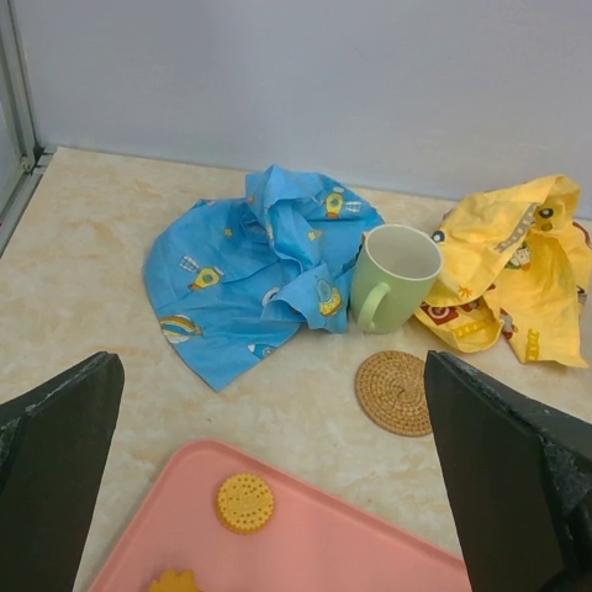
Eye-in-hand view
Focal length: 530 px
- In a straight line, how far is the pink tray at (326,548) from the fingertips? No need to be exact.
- About 34 cm.
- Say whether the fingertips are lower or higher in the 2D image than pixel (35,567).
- Higher.
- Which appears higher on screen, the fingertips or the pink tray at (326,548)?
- The fingertips.
